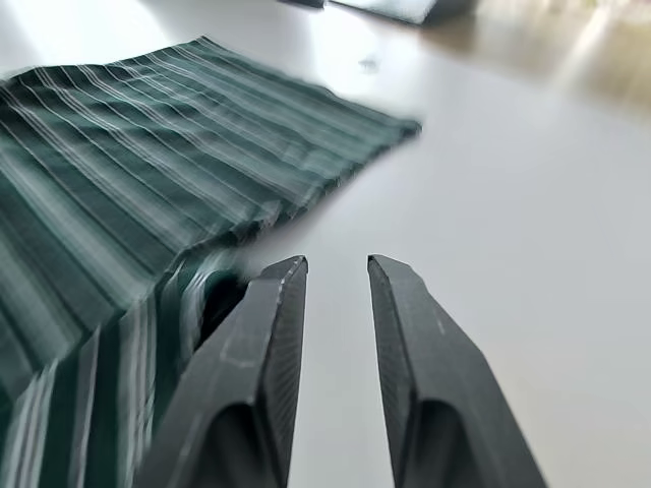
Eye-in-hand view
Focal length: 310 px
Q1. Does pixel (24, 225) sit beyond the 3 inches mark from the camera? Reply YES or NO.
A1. YES.

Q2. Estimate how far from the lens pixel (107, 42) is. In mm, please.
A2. 402 millimetres.

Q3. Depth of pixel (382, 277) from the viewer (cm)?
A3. 8.2 centimetres.

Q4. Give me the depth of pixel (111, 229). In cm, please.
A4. 19.9 centimetres.

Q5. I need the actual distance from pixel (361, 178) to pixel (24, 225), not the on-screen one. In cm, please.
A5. 23.3 centimetres.

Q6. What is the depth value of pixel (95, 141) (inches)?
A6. 10.2 inches.

